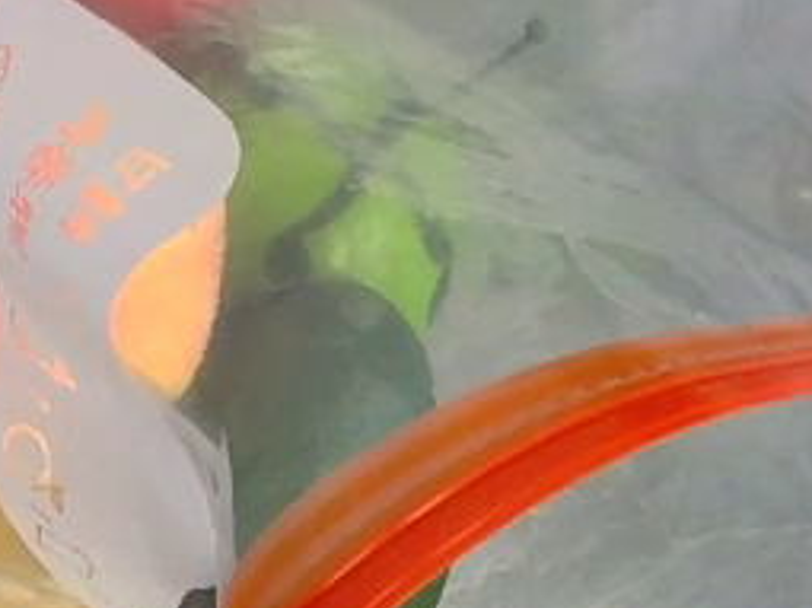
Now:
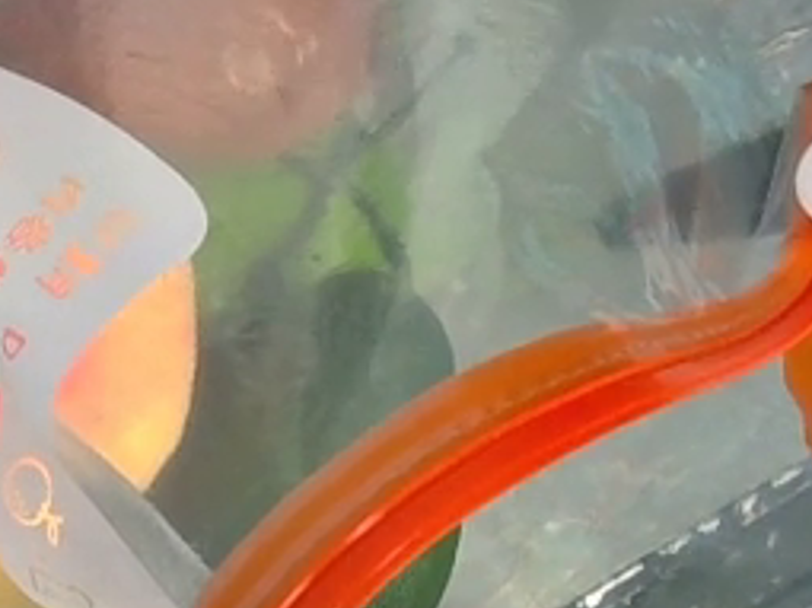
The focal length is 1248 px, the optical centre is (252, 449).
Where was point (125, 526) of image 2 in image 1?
moved
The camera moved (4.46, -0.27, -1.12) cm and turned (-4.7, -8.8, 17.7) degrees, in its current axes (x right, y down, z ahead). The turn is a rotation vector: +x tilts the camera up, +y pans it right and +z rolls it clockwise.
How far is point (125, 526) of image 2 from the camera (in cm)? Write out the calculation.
In image 1: it moved, so can't triangulate
Depth by eye ≈ 17.7 cm
